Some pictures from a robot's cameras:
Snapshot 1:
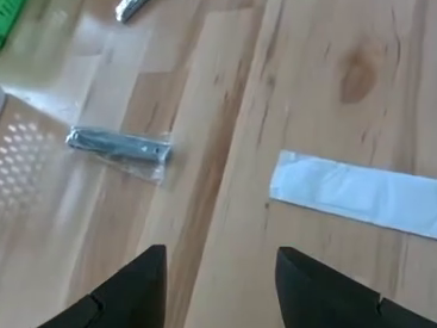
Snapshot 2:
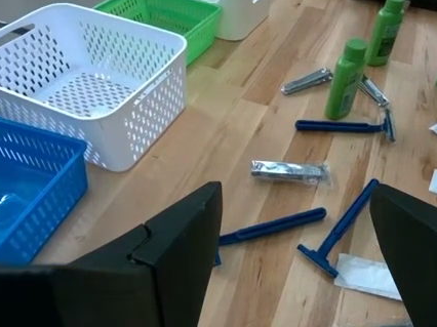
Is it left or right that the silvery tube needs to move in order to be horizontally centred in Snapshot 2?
left
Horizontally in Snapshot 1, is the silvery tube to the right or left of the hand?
left
